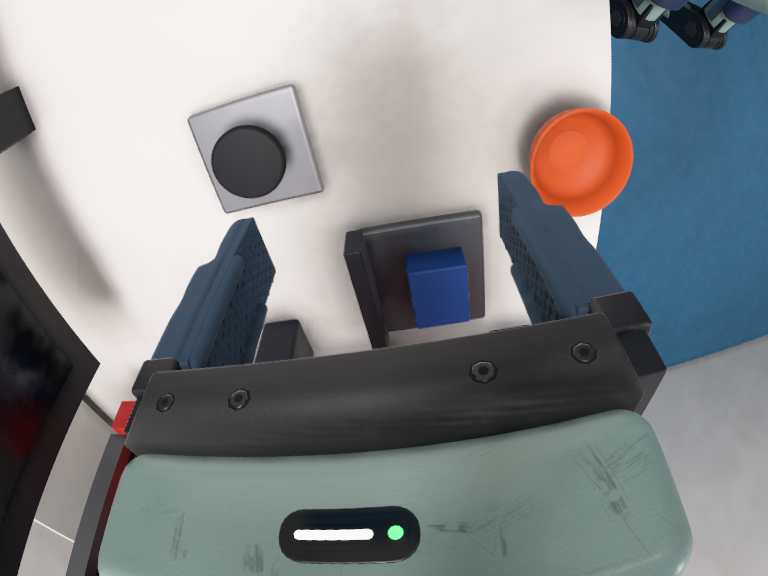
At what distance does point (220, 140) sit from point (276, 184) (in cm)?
6.5

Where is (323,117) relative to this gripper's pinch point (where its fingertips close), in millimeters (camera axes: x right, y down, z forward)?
(-52, -128, 176)

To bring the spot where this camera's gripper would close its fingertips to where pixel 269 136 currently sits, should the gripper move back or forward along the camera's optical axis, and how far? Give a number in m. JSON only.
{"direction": "forward", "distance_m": 0.152}

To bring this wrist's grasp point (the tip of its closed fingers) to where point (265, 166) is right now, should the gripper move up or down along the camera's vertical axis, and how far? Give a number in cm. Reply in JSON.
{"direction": "up", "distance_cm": 8.1}

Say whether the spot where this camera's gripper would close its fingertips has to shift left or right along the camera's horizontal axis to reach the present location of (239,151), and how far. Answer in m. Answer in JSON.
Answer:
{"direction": "left", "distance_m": 0.123}

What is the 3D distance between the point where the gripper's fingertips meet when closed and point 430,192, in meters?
0.243

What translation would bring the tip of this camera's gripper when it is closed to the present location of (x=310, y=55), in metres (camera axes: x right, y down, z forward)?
(-0.061, -0.173, 0.139)

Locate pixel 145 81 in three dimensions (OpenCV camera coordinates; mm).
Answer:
(-227, -197, 288)

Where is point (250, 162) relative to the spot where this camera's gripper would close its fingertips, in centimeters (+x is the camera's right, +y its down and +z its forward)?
(-11.4, -8.4, 16.5)

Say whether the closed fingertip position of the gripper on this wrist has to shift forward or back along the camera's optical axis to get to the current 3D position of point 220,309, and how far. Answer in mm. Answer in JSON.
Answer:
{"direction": "back", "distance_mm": 44}

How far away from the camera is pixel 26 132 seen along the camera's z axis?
0.282m

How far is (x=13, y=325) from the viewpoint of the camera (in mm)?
251

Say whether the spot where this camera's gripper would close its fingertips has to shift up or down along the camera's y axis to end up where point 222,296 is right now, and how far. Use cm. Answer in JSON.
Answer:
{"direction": "down", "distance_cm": 2.8}

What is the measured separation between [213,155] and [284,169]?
6.6 centimetres

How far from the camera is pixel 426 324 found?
16.92 inches

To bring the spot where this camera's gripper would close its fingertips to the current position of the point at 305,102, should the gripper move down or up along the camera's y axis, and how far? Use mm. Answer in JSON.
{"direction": "up", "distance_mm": 140}

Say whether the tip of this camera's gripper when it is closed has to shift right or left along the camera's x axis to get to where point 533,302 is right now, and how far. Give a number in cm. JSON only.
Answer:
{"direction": "right", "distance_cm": 4.8}

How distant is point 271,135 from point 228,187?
65 mm

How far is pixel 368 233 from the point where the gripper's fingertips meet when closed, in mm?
246

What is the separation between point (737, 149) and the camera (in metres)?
1.024
